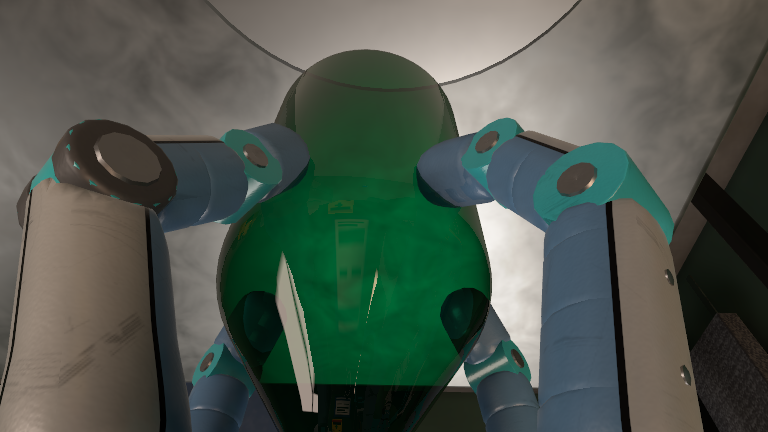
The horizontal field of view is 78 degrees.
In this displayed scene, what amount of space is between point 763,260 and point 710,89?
0.883m

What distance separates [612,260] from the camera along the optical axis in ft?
0.185

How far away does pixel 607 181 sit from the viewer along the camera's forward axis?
0.064 meters

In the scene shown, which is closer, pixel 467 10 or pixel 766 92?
pixel 467 10

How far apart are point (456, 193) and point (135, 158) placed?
0.206 feet

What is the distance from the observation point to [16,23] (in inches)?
14.17

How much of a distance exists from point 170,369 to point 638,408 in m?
0.047

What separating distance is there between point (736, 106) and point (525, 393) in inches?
15.99

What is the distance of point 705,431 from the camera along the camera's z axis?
125.7cm

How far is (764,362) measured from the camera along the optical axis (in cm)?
124.5

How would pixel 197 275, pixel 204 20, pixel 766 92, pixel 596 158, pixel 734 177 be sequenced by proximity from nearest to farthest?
pixel 596 158 → pixel 204 20 → pixel 197 275 → pixel 766 92 → pixel 734 177

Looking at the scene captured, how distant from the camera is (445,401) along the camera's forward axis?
211.8 cm

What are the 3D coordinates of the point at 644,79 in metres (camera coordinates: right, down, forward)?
(0.212, -0.111, 0.385)

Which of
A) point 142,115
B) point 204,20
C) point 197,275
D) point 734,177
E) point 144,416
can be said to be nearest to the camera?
point 144,416

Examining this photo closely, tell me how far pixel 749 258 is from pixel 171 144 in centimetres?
132.3

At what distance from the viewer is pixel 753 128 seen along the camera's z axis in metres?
1.356

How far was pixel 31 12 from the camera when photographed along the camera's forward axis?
35.5 cm

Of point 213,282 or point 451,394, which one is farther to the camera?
point 451,394

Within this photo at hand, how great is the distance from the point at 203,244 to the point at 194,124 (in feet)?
0.456

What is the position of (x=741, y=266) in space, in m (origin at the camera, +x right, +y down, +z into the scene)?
(1.062, 0.150, 1.407)

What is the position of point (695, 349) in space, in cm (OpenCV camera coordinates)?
(96.6, 41.4, 146.7)

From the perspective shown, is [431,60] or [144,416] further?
[431,60]

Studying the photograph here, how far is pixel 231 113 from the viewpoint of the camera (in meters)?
0.404
